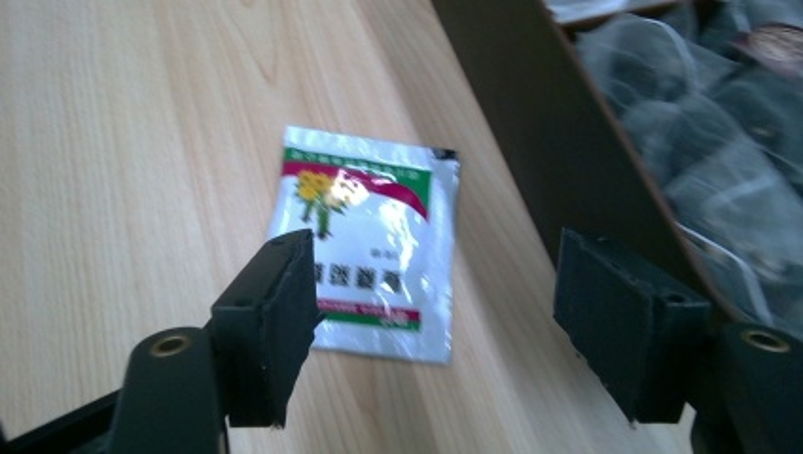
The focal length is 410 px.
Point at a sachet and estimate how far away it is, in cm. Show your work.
Location: (366, 243)
Endpoints: (351, 353), (378, 141)
Size in pixels = √((378 − 351)² + (353 − 141)²) = 214 px
Actual size ≈ 8.4 cm
Depth = focal length × actual size / size in pixels = 410 × 8.4 / 214 = 16.1 cm
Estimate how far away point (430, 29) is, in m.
0.198
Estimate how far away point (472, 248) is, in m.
0.158
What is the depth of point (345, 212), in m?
0.157
